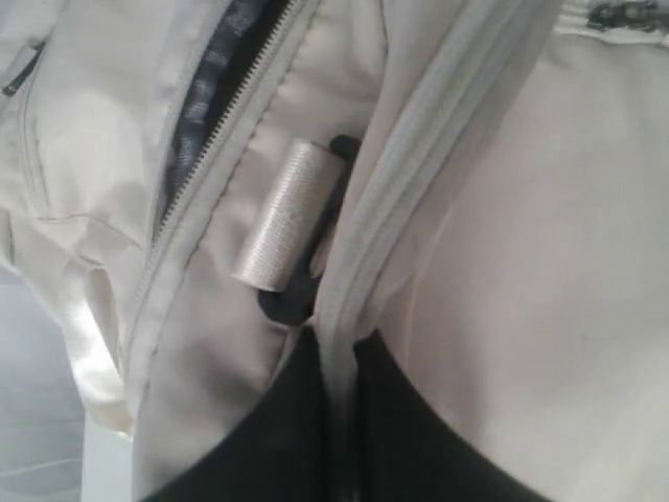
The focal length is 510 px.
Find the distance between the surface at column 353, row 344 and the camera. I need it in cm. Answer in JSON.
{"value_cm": 10.5}
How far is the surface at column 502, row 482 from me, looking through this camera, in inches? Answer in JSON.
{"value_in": 2.5}
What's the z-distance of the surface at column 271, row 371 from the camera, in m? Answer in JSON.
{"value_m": 0.123}
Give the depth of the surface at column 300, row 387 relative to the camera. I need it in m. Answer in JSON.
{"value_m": 0.088}
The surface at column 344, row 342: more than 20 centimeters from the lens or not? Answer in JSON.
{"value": false}
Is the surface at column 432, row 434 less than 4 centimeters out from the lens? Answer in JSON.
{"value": false}
